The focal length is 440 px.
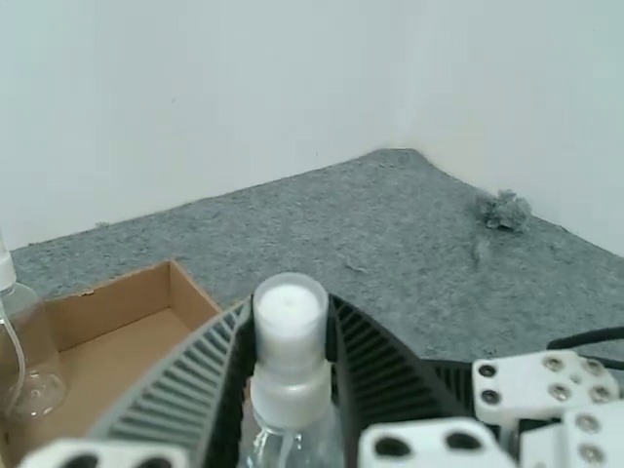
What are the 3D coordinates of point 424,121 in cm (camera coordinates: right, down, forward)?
(20.0, -20.1, 77.9)

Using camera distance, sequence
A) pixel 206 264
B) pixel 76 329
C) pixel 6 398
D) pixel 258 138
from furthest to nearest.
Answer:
pixel 258 138, pixel 206 264, pixel 76 329, pixel 6 398

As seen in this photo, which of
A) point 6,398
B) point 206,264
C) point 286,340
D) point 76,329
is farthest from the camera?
point 206,264

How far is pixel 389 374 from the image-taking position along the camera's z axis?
9.3 cm

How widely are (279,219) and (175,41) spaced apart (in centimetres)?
23.0

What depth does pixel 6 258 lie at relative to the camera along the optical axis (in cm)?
24.8

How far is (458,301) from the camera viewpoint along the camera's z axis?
472 mm

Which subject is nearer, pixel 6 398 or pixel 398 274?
pixel 6 398

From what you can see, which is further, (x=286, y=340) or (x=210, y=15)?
(x=210, y=15)

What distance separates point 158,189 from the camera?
530 millimetres

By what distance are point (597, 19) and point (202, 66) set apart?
47.9 centimetres

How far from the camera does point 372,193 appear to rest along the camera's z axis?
2.154ft

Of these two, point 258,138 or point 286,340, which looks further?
point 258,138

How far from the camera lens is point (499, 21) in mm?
628

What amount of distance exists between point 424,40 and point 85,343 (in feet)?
2.193

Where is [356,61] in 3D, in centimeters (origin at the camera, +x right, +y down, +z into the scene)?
(6.7, -25.7, 65.4)

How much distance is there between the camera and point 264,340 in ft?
0.389

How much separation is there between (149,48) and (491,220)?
47.8cm

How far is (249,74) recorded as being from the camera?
0.539 meters

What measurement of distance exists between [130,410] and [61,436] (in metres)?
0.267

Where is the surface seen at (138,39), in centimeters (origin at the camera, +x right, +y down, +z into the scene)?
(-16.9, -19.2, 43.4)

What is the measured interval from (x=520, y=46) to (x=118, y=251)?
0.589 m

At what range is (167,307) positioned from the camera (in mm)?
403
